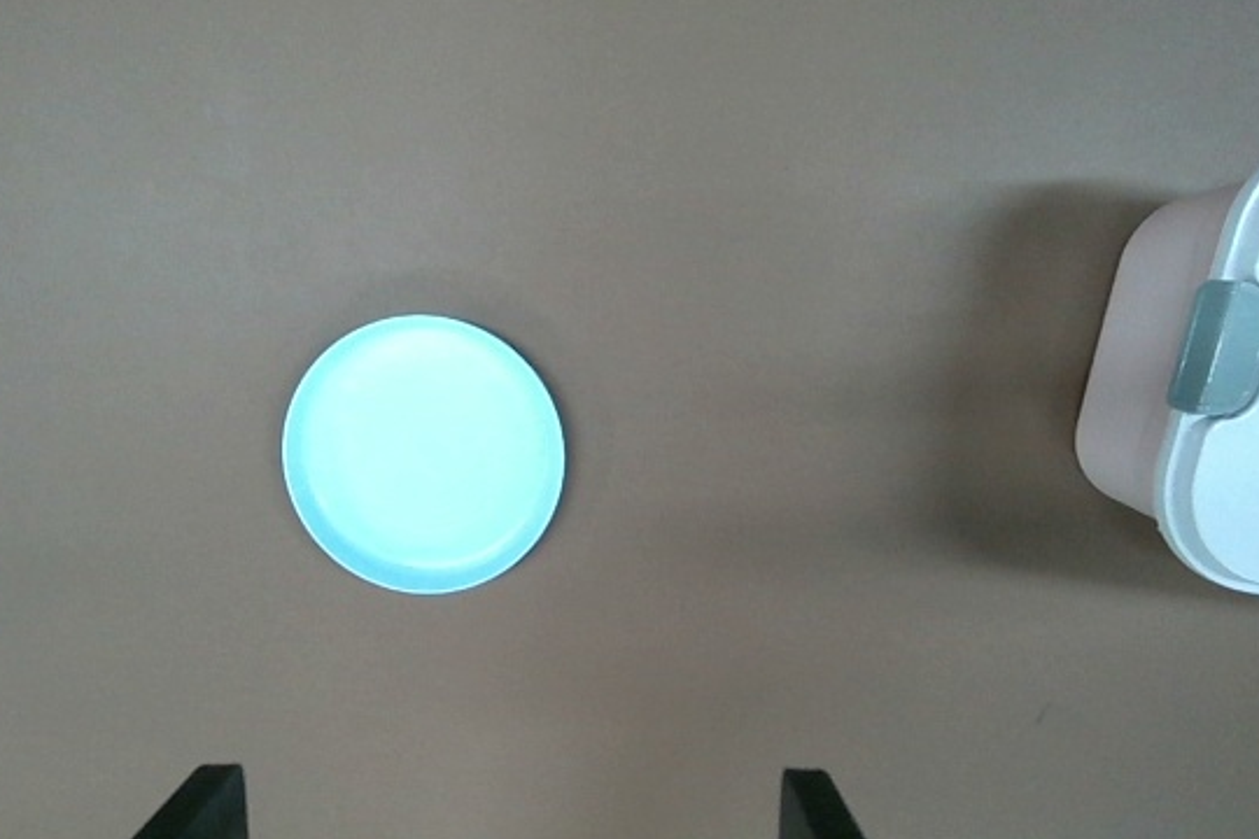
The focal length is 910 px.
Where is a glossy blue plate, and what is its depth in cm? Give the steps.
Pixel: (425, 453)
Endpoints: (283, 454), (565, 454)
Span in pixels = 565 - 283 = 282 px
Real span ≈ 18.7 cm
Depth = focal length × real span / span in pixels = 910 × 18.7 / 282 = 60.3 cm
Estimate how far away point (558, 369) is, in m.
0.600
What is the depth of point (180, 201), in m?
0.583
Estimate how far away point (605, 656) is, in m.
0.639
